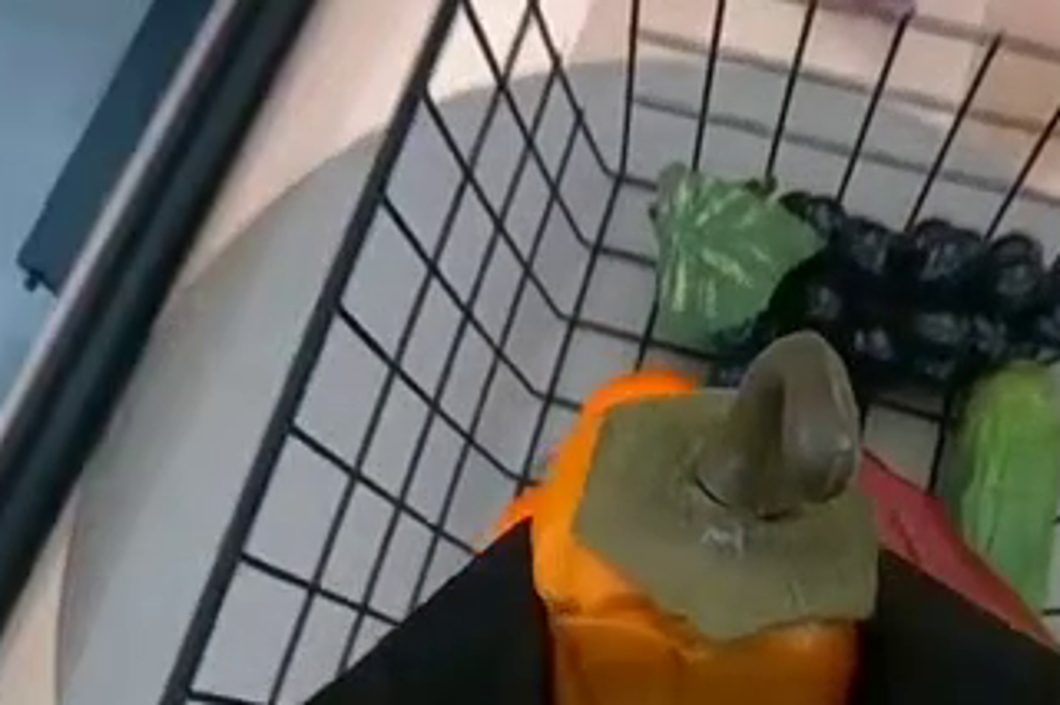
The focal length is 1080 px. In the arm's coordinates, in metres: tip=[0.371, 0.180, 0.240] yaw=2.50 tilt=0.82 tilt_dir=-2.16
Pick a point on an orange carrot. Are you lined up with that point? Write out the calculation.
Orange carrot: pixel (670, 676)
Going straight down, the gripper lands at: (694, 569)
Error right in the image: about -0.003 m
Error up in the image: about -0.016 m
Image right, in the arm's axes = (cos(yaw), sin(yaw)) = (cos(2.50), sin(2.50)) = (-0.801, 0.598)
Image up, in the arm's axes = (-sin(yaw), cos(yaw)) = (-0.598, -0.801)
Move = error right * image right + error up * image up = -0.003 * (-0.801, 0.598) + (-0.016) * (-0.598, -0.801) = (0.012, 0.011) m
Target = tip + move = (0.371, 0.180) + (0.012, 0.011) = (0.383, 0.191) m
Length of the move = sqrt(0.012^2 + 0.011^2) = 0.016 m
Lined up (within 0.02 m)? 0.016 < 0.02, so yes
